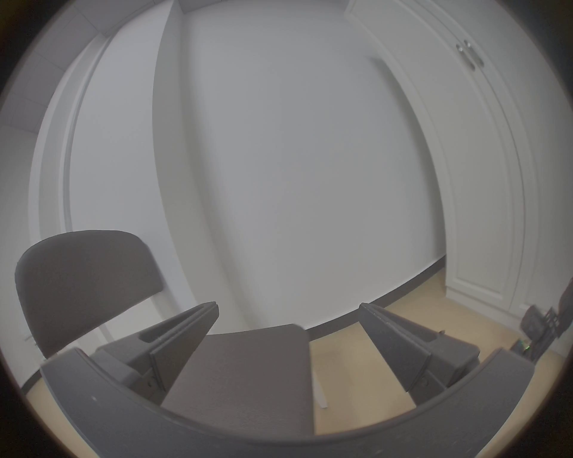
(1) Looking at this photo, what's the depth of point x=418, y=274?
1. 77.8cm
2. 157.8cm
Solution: 1
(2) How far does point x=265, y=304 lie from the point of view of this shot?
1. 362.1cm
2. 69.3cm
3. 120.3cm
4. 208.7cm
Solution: 2
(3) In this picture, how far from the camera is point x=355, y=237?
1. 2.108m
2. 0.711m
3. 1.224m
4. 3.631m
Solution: 2
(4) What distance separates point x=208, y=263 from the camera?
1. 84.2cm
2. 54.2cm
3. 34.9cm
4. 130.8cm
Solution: 2
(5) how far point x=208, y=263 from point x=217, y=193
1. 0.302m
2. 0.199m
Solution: 1
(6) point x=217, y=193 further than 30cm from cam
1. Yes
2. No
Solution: 1
